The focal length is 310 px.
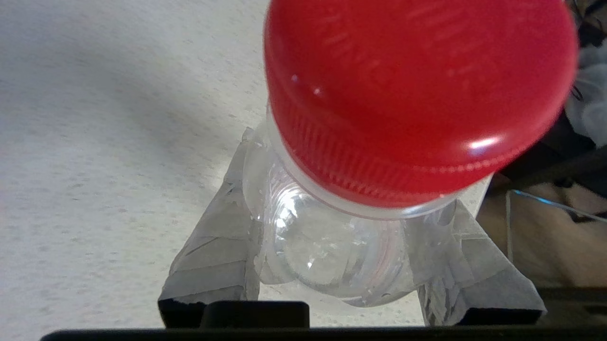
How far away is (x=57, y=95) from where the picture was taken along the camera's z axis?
23.1 centimetres

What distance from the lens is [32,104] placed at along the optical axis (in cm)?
22.5

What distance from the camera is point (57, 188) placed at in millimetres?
210

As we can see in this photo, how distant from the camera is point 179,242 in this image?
0.22 metres

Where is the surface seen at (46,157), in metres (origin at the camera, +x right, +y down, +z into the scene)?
(-0.184, -0.010, 0.215)

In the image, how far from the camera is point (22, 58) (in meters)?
0.23

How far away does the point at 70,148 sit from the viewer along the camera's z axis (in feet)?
0.73

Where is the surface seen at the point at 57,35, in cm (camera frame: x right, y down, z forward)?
(-20.3, -11.2, 24.8)

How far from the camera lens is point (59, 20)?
0.25m

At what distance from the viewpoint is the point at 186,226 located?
0.748 feet

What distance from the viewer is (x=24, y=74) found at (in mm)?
231
